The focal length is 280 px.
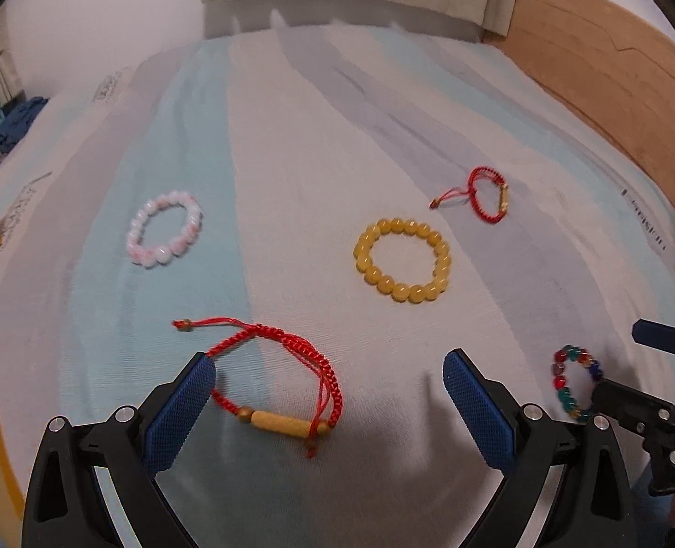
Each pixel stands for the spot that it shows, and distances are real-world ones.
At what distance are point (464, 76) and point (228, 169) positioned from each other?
74.9 cm

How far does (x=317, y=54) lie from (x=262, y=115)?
41.6 cm

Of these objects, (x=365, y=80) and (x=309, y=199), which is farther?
(x=365, y=80)

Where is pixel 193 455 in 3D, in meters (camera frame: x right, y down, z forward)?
(-0.069, 0.088, 0.103)

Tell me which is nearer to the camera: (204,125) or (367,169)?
(367,169)

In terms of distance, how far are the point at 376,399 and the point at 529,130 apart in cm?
56.1

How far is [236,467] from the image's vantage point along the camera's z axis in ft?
0.341

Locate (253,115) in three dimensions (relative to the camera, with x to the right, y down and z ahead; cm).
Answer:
(-10.8, -20.8, 31.7)

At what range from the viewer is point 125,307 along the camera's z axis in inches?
5.64

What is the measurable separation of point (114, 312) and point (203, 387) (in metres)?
0.102

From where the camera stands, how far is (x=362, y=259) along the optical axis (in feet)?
0.573

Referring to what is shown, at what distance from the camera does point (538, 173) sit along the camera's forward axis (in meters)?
0.290

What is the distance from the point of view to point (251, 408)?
12.1 cm

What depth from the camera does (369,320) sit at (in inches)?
6.09

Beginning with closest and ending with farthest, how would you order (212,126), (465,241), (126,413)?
(126,413)
(465,241)
(212,126)

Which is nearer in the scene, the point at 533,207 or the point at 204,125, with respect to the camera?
the point at 533,207

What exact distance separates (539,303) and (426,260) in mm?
96

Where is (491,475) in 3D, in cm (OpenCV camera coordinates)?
(8.3, 10.7, 10.6)

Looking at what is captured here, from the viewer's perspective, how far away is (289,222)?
0.638ft

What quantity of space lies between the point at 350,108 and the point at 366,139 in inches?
3.95

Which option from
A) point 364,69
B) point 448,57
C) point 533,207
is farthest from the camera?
point 448,57

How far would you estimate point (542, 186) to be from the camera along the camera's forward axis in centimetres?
27.0

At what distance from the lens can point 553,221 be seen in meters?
0.232
